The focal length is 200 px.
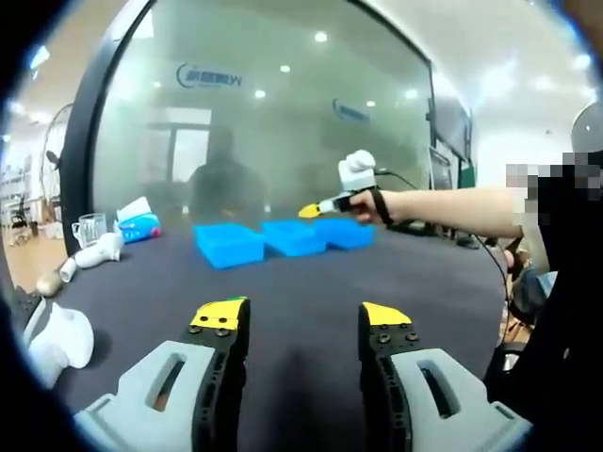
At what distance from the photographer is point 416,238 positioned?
27.44 inches

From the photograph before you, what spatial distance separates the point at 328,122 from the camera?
0.76 metres

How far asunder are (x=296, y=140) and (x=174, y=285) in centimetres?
62.4

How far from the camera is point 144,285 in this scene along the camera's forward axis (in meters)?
0.25

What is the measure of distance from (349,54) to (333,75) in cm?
22.5

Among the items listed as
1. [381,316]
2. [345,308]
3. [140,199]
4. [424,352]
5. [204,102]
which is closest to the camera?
[424,352]

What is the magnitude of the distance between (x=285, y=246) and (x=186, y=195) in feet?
1.21

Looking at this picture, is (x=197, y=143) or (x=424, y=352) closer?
(x=424, y=352)

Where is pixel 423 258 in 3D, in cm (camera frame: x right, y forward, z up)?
(31.4, 47.2, -10.2)

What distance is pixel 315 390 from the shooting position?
0.12 metres

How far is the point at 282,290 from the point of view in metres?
0.31

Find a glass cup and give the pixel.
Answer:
(89, 228)

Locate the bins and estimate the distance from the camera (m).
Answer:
(294, 237), 0.450 m

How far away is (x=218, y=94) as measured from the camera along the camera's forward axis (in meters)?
0.53

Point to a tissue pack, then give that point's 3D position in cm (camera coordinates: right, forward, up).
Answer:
(141, 221), at (-45.3, 40.6, -0.2)

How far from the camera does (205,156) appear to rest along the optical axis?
55.3 centimetres

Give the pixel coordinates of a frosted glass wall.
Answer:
[283, 122]

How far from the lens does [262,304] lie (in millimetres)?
265

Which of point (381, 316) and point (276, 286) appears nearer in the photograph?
point (381, 316)

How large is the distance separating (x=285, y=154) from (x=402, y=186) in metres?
0.73

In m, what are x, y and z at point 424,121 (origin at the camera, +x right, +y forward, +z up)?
(0.872, 1.173, 0.749)
